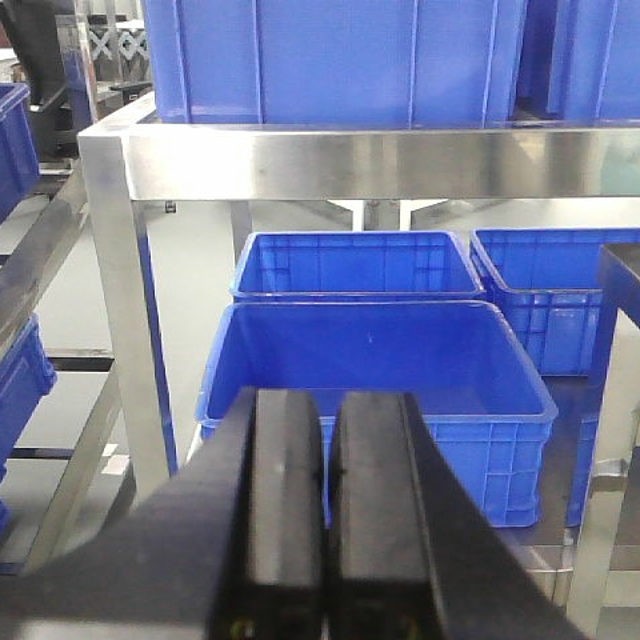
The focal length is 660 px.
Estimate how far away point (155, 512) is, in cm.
7.8
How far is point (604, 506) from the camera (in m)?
0.709
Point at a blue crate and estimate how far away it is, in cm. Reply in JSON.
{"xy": [452, 354], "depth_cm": 104.7}
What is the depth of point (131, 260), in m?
0.590
